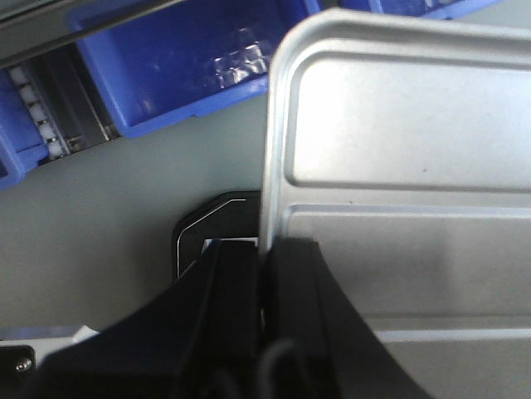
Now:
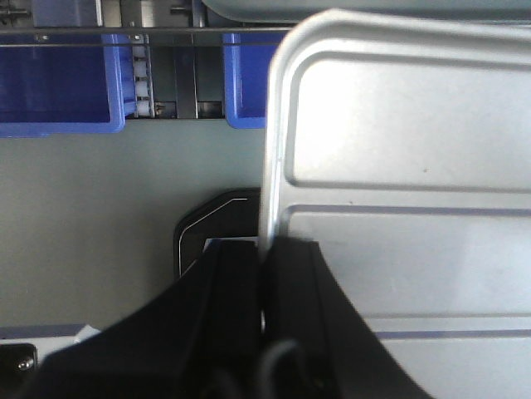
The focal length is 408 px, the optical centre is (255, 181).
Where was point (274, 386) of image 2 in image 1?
on the gripper
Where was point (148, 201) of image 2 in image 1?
[145, 202]
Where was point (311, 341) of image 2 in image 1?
on the gripper
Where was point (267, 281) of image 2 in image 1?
on the gripper
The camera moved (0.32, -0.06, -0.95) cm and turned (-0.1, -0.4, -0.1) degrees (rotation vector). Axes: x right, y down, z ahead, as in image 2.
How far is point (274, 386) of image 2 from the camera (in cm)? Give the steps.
In image 1: it moves with the camera, so can't triangulate
Depth by eye ≈ 7.4 cm
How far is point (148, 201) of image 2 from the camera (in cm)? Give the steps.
In image 1: (145, 202)
Lens distortion: small
Corrected for the turn = (145, 202) rotated by (0.1, 0.4, 0.1) degrees = (148, 201)
Parallax in x = 148 - 148 = 0 px, too small to triangulate
Depth by eye ≈ 96.6 cm
